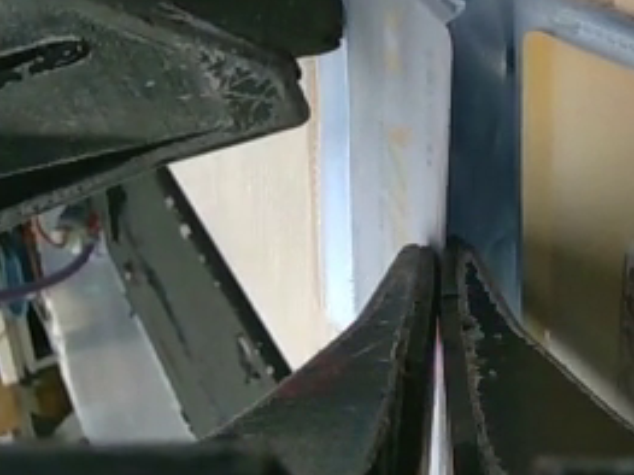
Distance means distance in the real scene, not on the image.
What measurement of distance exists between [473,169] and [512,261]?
0.61 inches

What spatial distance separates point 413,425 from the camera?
0.082 meters

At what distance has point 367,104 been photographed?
0.176m

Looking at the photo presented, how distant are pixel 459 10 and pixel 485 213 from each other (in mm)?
32

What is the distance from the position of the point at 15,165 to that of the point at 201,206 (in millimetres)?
179

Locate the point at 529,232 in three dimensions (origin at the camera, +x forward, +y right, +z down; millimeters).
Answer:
(139, 32, -1)

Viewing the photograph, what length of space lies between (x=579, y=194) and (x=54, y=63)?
8.8 centimetres

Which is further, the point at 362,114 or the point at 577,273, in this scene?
the point at 362,114

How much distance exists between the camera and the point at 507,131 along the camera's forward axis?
0.137m

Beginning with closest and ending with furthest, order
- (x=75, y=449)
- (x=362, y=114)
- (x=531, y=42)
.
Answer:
(x=75, y=449), (x=531, y=42), (x=362, y=114)

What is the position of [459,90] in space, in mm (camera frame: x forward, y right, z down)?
(145, 22, -23)

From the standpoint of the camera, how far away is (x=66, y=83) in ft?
0.530

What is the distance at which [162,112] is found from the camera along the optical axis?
0.529ft

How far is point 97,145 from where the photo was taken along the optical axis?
0.168 metres

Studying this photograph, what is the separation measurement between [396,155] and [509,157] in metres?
0.030

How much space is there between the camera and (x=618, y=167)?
0.381 feet

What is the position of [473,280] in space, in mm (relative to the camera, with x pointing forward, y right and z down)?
(123, 21, 6)

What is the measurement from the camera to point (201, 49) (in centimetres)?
15.1

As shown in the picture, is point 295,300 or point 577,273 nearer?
point 577,273

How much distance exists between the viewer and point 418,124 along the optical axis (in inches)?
5.96

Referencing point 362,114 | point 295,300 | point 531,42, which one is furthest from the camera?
point 295,300

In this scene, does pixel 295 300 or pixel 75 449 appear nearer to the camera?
pixel 75 449

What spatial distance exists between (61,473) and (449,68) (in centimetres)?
10.9
